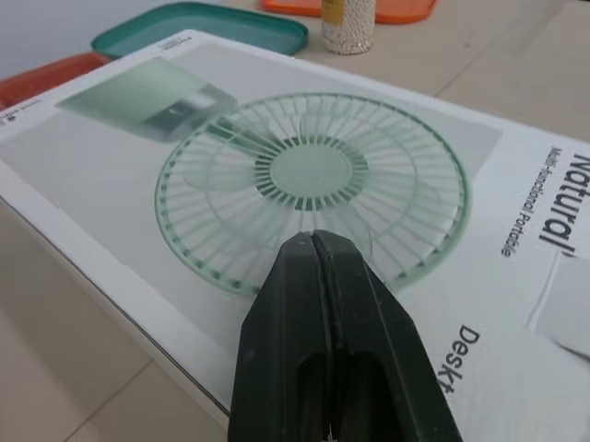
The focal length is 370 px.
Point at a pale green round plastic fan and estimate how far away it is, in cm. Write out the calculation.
Pixel: (348, 166)
Edges: (155, 197), (468, 187)
Size in pixels = sqrt((468 - 155)**2 + (197 - 187)**2) = 313 px
True size ~ 10.8 cm
Distance from the camera = focal length * true size / size in pixels = 370 * 10.8 / 313 = 12.8 cm
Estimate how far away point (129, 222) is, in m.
0.119
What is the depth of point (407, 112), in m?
0.155
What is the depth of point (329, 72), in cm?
18.3
